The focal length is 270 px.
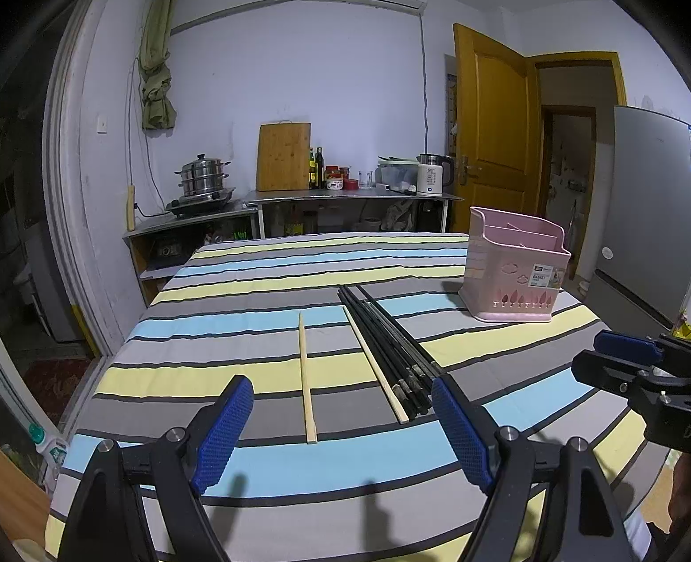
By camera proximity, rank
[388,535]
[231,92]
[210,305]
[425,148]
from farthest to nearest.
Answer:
1. [425,148]
2. [231,92]
3. [210,305]
4. [388,535]

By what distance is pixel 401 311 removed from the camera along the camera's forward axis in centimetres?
35.5

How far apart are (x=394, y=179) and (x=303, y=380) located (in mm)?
1539

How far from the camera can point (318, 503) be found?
0.135 metres

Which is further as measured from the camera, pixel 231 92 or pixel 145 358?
pixel 231 92

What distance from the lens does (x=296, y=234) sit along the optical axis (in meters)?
1.618

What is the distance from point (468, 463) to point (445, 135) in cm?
209.1

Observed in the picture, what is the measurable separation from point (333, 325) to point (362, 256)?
24.3 cm

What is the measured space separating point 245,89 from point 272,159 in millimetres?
535

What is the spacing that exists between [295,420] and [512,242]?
35.3cm

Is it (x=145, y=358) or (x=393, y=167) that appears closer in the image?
(x=145, y=358)

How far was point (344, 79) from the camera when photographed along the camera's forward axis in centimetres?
141.1

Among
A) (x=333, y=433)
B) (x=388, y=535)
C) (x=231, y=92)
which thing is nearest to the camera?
(x=388, y=535)

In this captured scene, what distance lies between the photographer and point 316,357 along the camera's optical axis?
10.84 inches

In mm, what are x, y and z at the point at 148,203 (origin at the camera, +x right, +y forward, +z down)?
(-1159, 1254, -485)

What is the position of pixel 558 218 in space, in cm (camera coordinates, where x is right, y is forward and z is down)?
(294.7, 285.0, -95.0)

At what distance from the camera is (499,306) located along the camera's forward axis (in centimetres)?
32.7

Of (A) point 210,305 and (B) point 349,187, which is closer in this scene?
(A) point 210,305

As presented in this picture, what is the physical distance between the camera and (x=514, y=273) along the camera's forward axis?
305 millimetres

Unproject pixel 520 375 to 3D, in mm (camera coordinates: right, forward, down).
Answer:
(188, 234, 97)

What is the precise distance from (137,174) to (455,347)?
1.660 metres

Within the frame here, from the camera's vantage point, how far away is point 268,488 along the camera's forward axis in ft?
0.468

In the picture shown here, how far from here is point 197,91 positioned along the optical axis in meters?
1.214
